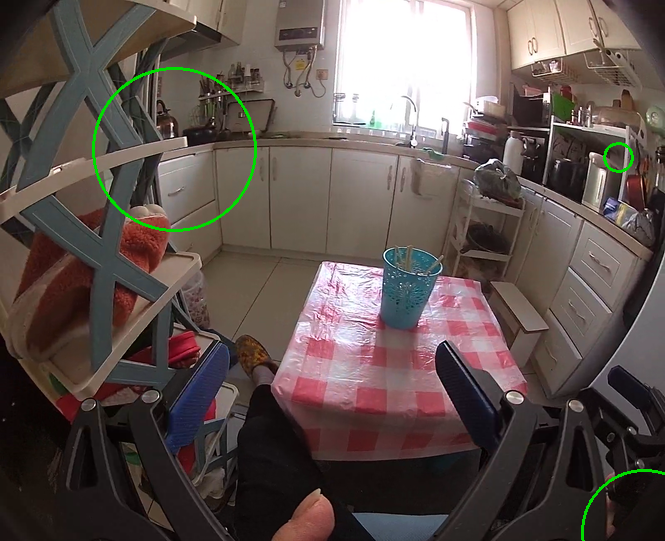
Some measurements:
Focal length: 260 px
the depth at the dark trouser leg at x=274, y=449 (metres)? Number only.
0.343
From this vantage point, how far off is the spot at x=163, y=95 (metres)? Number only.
1.242
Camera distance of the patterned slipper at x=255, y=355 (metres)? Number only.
0.865
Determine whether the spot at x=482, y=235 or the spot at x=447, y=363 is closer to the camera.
spot at x=447, y=363
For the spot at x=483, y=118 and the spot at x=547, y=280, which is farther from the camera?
spot at x=483, y=118
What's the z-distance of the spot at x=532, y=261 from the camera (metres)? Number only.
1.032
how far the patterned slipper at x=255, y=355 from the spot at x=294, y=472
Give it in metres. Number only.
0.601
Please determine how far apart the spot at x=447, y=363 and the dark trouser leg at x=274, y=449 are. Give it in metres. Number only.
0.384
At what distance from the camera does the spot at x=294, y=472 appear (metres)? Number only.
0.304
